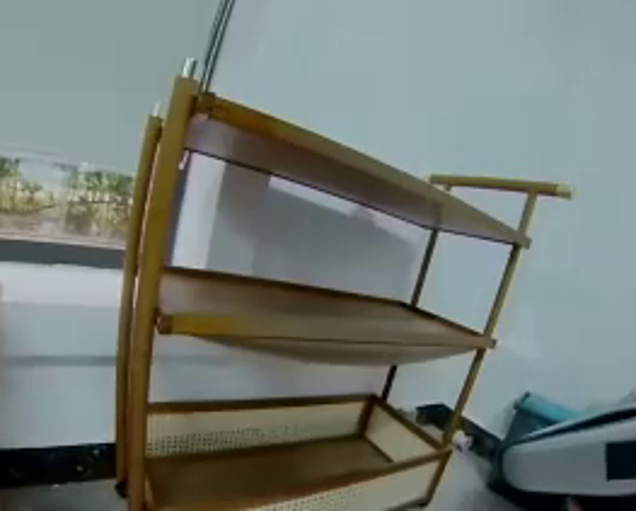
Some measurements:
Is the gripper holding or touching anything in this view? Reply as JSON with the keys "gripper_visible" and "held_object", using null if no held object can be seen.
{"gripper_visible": false, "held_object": null}
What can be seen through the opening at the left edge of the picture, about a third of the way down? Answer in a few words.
Green and yellowish plants
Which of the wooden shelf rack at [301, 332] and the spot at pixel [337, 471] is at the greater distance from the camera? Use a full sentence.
In terms of distance to the camera, between the wooden shelf rack at [301, 332] and the spot at pixel [337, 471] the larger belongs to the spot at pixel [337, 471].
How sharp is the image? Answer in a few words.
Somewhat soft and blurry
